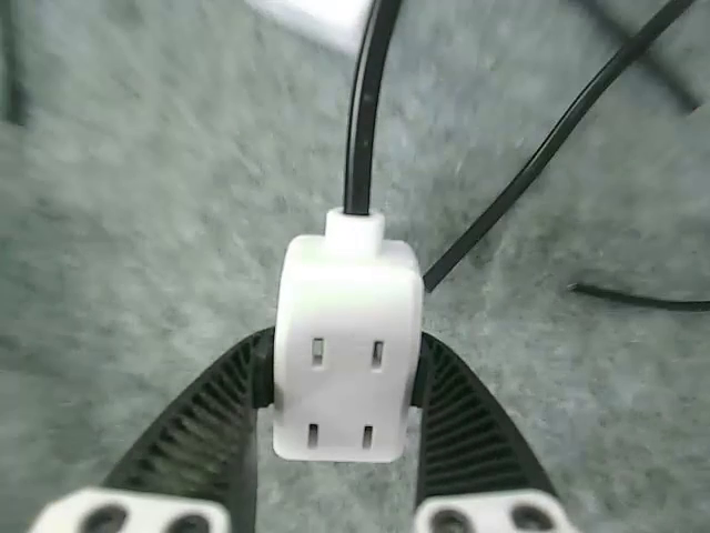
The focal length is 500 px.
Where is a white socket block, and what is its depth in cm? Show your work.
Location: (345, 300)
Edges: (341, 461), (354, 217)
Span in pixels = √((354 − 341)² + (461 − 217)²) = 244 px
Real span ≈ 5.9 cm
Distance = focal length × real span / span in pixels = 500 × 5.9 / 244 = 12.1 cm
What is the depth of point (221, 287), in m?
0.183
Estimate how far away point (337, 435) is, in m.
0.120
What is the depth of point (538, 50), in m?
0.169
